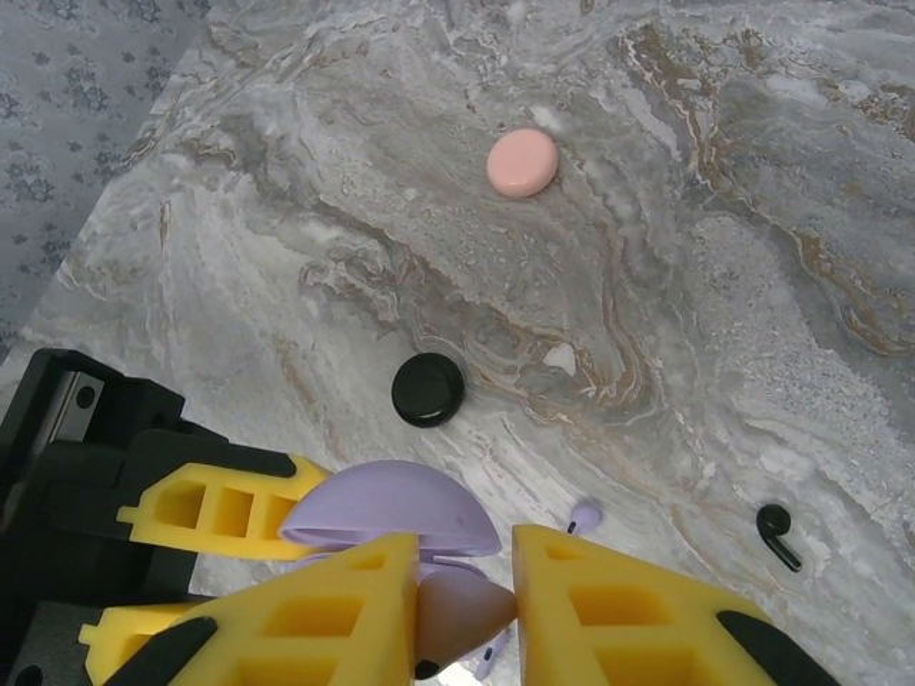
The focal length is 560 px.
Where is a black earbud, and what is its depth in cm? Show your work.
Pixel: (777, 532)
Endpoints: (769, 503), (783, 564)
Size in the image = √((783 − 769)² + (564 − 503)²) = 63 px
True size ≈ 3.0 cm
Depth = focal length × true size / size in the image = 560 × 3.0 / 63 = 26.7 cm
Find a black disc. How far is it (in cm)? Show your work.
Pixel: (429, 390)
Endpoints: (400, 417), (455, 363)
Size in the image = √((455 − 400)² + (417 − 363)²) = 77 px
True size ≈ 5.0 cm
Depth = focal length × true size / size in the image = 560 × 5.0 / 77 = 36.4 cm
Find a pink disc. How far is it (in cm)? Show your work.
Pixel: (522, 162)
Endpoints: (496, 189), (550, 135)
Size in the image = √((550 − 496)² + (189 − 135)²) = 76 px
True size ≈ 5.0 cm
Depth = focal length × true size / size in the image = 560 × 5.0 / 76 = 36.8 cm
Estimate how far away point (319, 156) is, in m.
0.48
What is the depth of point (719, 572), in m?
0.29
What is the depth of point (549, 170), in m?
0.38
